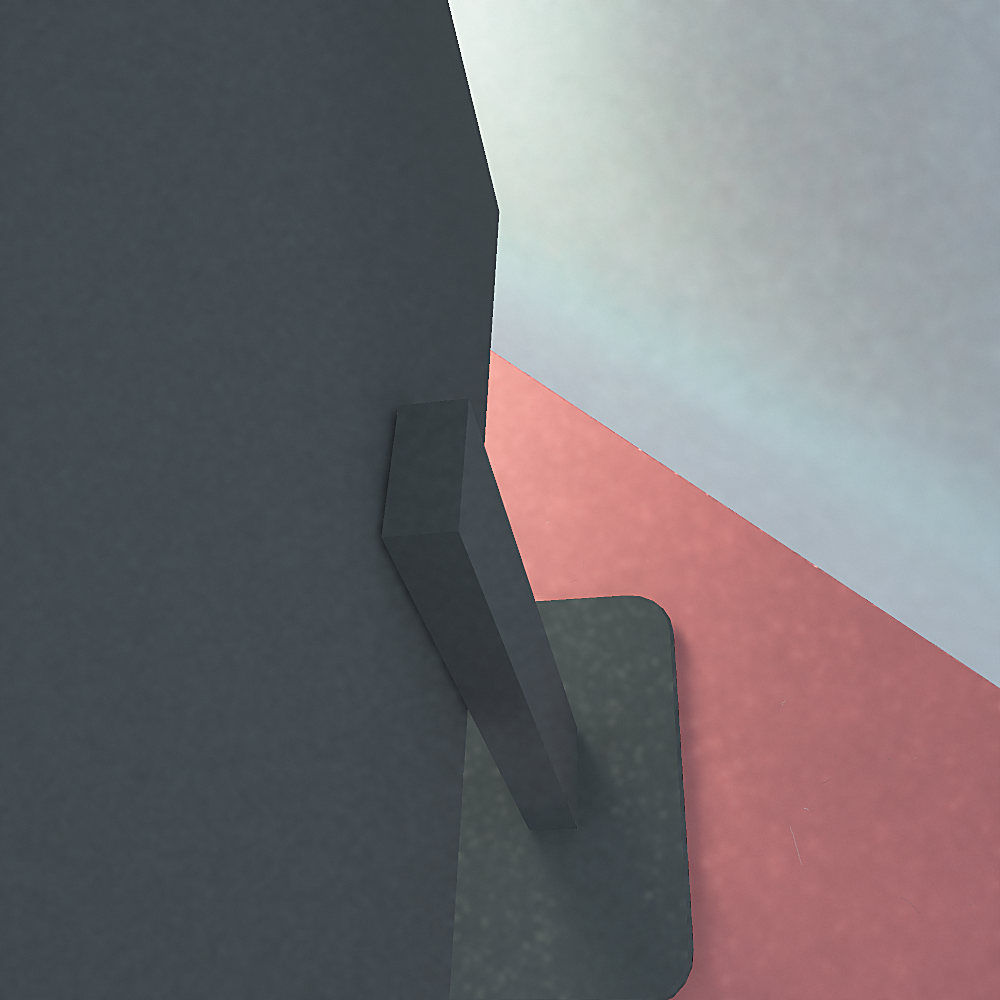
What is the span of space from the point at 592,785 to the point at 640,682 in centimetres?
6.4

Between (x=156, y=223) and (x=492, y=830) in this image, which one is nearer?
(x=156, y=223)

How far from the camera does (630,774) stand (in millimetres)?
555

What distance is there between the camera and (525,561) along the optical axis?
65.8 centimetres

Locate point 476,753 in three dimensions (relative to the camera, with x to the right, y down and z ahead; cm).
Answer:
(-1.3, 13.8, 57.9)

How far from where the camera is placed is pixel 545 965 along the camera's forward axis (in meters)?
0.508

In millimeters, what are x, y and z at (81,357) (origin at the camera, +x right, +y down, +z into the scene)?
(-71, -24, 179)

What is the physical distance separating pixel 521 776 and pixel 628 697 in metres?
0.110

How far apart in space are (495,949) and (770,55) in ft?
1.470

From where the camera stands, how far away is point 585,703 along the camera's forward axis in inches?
22.97

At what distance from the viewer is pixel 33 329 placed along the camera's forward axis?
0.167 m

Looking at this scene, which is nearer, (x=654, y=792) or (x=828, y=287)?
(x=654, y=792)

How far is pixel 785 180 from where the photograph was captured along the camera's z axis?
552mm

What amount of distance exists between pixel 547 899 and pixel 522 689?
0.163 meters

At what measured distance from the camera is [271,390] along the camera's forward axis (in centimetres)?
26.0

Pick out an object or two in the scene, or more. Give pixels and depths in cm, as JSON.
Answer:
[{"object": "monitor", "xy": [291, 544], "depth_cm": 26.5}]

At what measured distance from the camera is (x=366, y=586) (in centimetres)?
32.1

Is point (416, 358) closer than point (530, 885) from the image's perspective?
Yes
